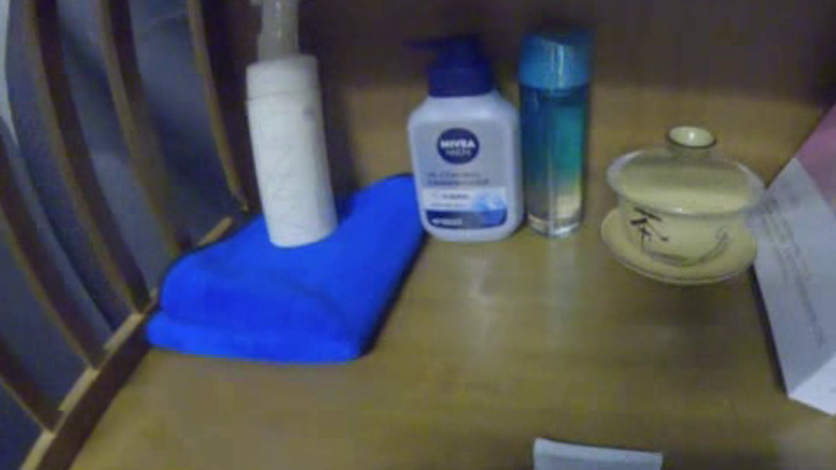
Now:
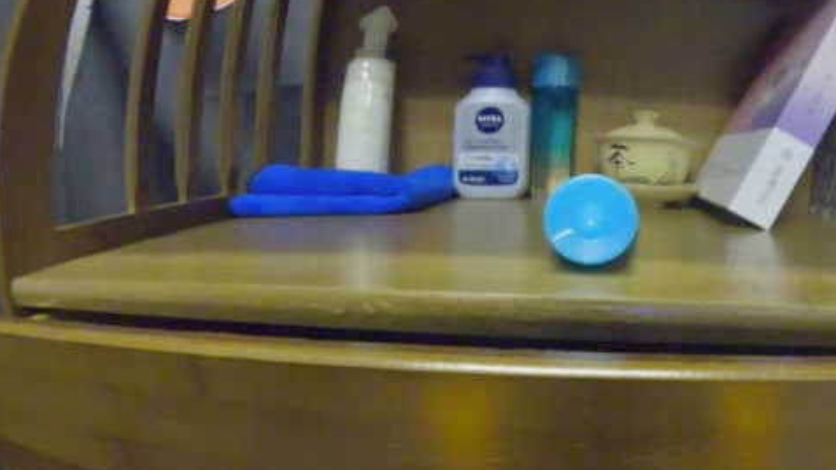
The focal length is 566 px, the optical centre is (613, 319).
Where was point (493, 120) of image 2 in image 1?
[463, 145]
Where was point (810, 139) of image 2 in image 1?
out of view
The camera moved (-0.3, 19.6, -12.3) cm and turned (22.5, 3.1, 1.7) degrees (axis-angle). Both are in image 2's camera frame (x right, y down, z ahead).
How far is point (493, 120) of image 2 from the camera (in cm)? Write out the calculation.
Match in image 1: (463, 145)
Lens distortion: too large to triangulate
Estimated depth ≈ 42.0 cm
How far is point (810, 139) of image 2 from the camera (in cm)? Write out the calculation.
Match in image 1: out of view, so can't triangulate
Estimated depth ≈ 30.6 cm
